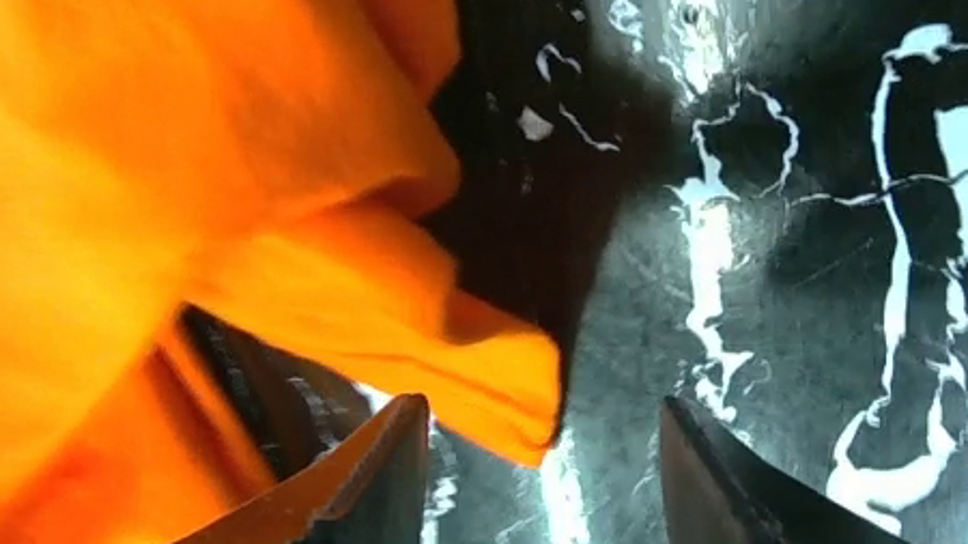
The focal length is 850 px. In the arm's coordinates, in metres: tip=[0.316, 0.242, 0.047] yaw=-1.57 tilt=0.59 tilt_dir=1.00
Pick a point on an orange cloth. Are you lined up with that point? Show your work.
Orange cloth: pixel (158, 18)
Where the gripper would land: (633, 310)
Gap right in the image ≈ -0.056 m
Gap up in the image ≈ 0.066 m
Image right, in the arm's axes = (cos(yaw), sin(yaw)) = (cos(-1.57), sin(-1.57)) = (0.001, -1.000)
Image up, in the arm's axes = (-sin(yaw), cos(yaw)) = (1.000, 0.001)
Move = gap right · image right + gap up · image up = -0.056 · (0.001, -1.000) + 0.066 · (1.000, 0.001) = (0.066, 0.056) m
Target = tip + move = (0.316, 0.242) + (0.066, 0.056) = (0.382, 0.298) m
Length of the move = √(0.066² + 0.056²) = 0.087 m
Lined up (within 0.02 m)? 0.087 ≥ 0.02, so no
